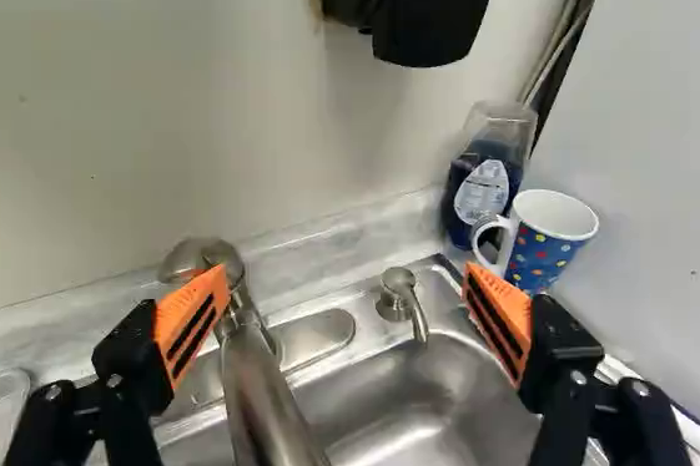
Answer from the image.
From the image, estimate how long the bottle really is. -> I'd guess 21.5 centimetres.
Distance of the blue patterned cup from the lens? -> 34.4 centimetres from the camera.
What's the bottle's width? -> Looks like 8.7 centimetres.
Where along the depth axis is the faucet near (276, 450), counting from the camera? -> Estimated at 13.3 centimetres.
